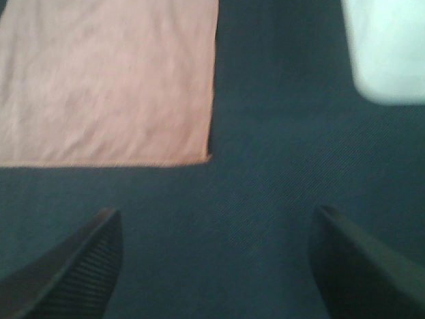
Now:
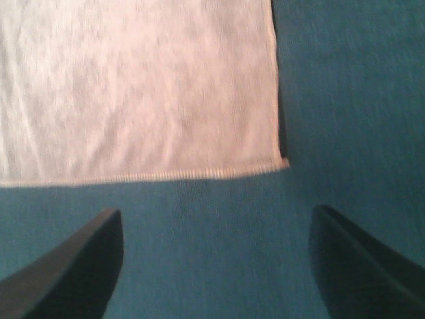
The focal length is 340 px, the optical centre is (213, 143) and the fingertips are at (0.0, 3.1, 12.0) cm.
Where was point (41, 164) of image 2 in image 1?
[18, 150]
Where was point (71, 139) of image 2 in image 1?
[52, 135]
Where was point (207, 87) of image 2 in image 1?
[167, 114]
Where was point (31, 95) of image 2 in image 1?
[26, 103]
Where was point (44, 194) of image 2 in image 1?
[13, 171]
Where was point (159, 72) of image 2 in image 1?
[136, 102]
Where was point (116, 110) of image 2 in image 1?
[98, 120]
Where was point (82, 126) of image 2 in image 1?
[66, 128]
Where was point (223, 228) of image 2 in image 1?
[160, 198]
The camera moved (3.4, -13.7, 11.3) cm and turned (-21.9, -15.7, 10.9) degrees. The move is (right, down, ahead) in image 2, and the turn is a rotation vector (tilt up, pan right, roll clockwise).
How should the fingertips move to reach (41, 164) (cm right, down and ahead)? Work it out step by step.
Same point in image 1: (18, 150)
Lens distortion: small
With the camera's turn undone = (18, 150) rotated by (21.9, 15.7, -10.9) degrees = (114, 48)
Disparity in y = 48 - 164 = -116 px
Pixels from centre = 48 - 143 = -95 px
Depth = (focal length × move down - pixels from centre × move ahead) / disparity = (340 × (-13.7) - (-95) × 11.3) / (-116) = (-4658 - (-1073.5)) / (-116) = -3584.5 / (-116) = 30.9 cm
Right of the camera ≈ -15.5 cm
Down from the camera ≈ 1.8 cm
Offset = (right, down, depth) - fingertips = (-15.5, 1.8, 30.9) - (0.0, 3.1, 12.0) = (-15.5, -1.3, 18.9) cm
Between the fingers? no
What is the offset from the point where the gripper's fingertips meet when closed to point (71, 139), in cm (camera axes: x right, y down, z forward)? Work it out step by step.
Same point in image 1: (52, 135)
Lens distortion: small
With the camera's turn undone = (52, 135) rotated by (21.9, 15.7, -10.9) degrees = (138, 27)
Disparity in y = 27 - 139 = -112 px
Pixels from centre = 27 - 143 = -116 px
Depth = (focal length × move down - pixels from centre × move ahead) / disparity = (340 × (-13.7) - (-116) × 11.3) / (-112) = (-4658 - (-1310.8)) / (-112) = -3347.2 / (-112) = 29.9 cm
Right of the camera = (x - centre x) × depth / focal length = (71 - 213) × 29.9 / 340 = -12.5 cm
Down from the camera = (y - centre y) × depth / focal length = (139 - 143) × 29.9 / 340 = -0.4 cm
Offset = (right, down, depth) - fingertips = (-12.5, -0.4, 29.9) - (0.0, 3.1, 12.0) = (-12.5, -3.5, 17.9) cm
Between the fingers? no
